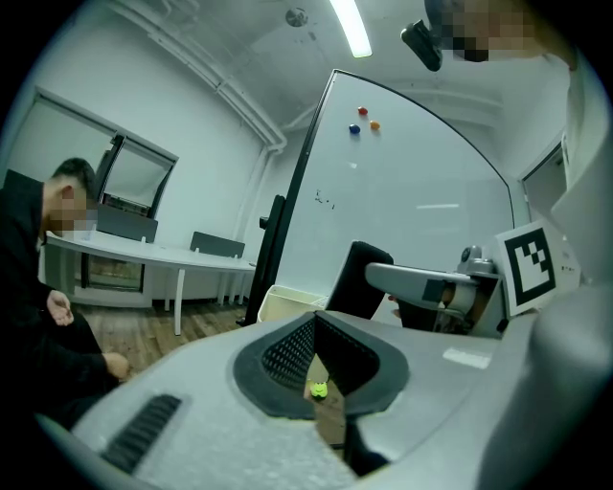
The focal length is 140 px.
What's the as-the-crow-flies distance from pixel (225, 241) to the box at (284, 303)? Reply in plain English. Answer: The real-world distance between pixel (225, 241) and the box at (284, 303) is approximately 2.101m.
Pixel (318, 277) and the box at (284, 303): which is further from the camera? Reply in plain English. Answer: Of pixel (318, 277) and the box at (284, 303), the one with the larger depth is pixel (318, 277).
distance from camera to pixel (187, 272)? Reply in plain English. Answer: From where the picture was taken, pixel (187, 272) is about 1.563m away.
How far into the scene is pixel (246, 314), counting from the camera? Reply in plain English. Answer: Pixel (246, 314) is at a depth of 0.242m.
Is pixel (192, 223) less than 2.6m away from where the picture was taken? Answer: Yes
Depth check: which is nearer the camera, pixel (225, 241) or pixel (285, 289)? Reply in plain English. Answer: The nearer to the camera, of pixel (225, 241) and pixel (285, 289), is pixel (285, 289).
